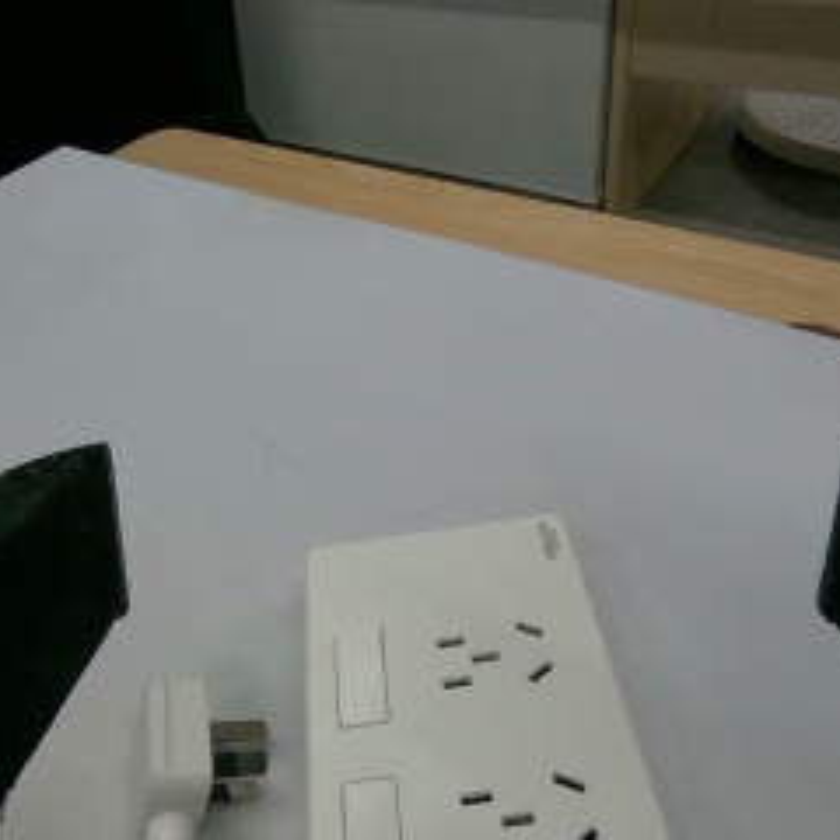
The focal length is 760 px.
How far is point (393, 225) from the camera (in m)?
0.48
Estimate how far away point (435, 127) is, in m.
1.54
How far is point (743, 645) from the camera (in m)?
0.23
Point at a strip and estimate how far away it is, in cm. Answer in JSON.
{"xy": [484, 701], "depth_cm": 20.4}
